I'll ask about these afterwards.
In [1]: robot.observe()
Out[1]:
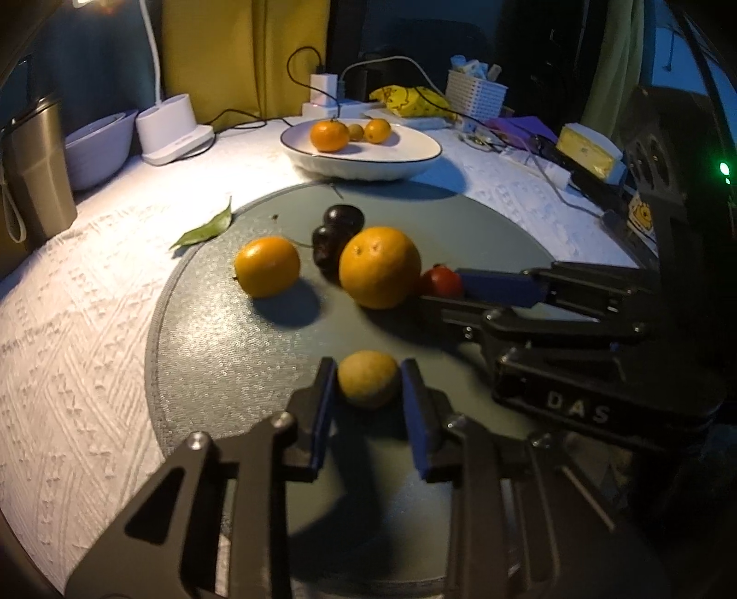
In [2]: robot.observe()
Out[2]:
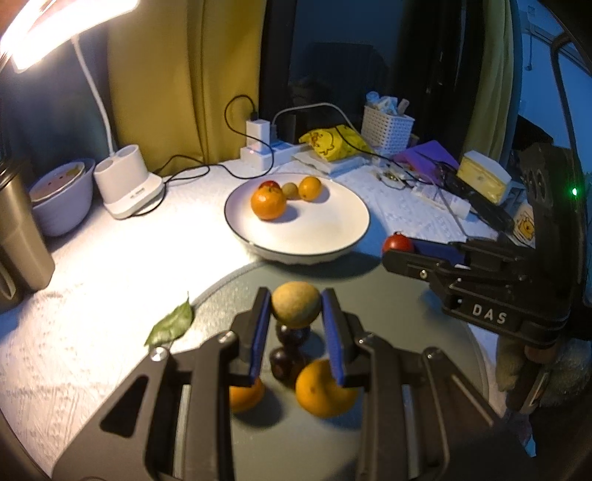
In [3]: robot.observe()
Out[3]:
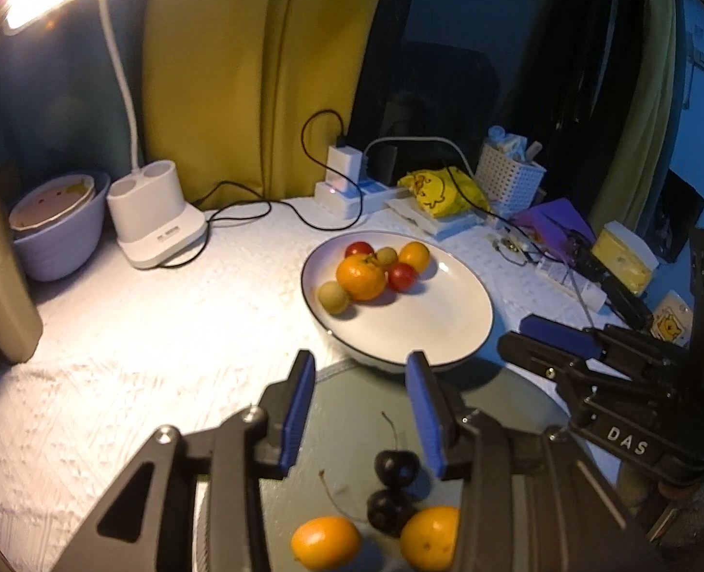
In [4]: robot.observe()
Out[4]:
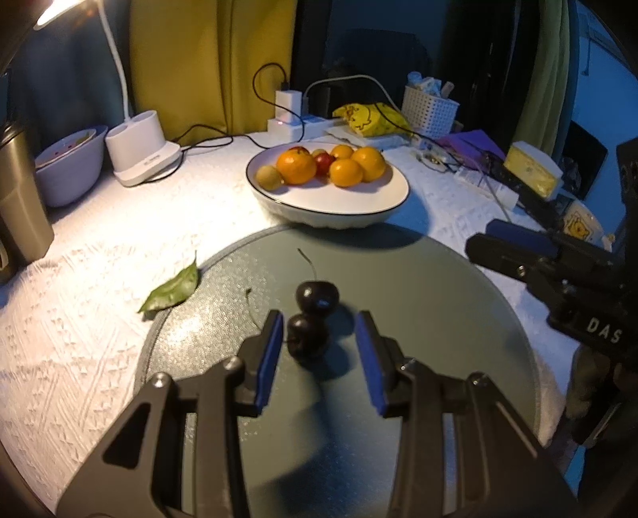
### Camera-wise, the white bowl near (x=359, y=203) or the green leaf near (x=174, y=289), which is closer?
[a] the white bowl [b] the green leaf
[b] the green leaf

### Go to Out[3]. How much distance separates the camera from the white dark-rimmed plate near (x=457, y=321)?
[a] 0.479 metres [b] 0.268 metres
[b] 0.268 metres

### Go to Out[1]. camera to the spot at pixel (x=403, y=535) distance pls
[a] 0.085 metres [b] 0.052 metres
[a] 0.085 metres

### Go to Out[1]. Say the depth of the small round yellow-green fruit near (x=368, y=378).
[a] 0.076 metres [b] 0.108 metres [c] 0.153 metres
[b] 0.108 metres

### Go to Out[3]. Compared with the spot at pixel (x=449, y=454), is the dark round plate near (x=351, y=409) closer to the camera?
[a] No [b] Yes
[a] No

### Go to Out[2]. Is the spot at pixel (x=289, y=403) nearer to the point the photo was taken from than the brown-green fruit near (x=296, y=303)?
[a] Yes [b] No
[b] No

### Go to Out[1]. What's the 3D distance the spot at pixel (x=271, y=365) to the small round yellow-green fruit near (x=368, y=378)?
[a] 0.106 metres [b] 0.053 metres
[b] 0.053 metres

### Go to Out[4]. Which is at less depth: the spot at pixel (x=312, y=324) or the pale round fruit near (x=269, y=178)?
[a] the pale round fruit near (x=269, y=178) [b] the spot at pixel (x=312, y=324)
[b] the spot at pixel (x=312, y=324)

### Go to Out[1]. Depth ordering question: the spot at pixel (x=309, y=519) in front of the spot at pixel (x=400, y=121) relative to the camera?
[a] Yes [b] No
[a] Yes

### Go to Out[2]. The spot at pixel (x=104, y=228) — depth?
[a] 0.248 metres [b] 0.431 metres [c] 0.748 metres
[a] 0.248 metres

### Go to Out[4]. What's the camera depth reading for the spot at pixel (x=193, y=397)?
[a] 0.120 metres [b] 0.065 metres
[b] 0.065 metres

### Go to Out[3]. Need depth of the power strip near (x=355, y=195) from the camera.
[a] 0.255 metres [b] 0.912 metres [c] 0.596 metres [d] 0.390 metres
[d] 0.390 metres

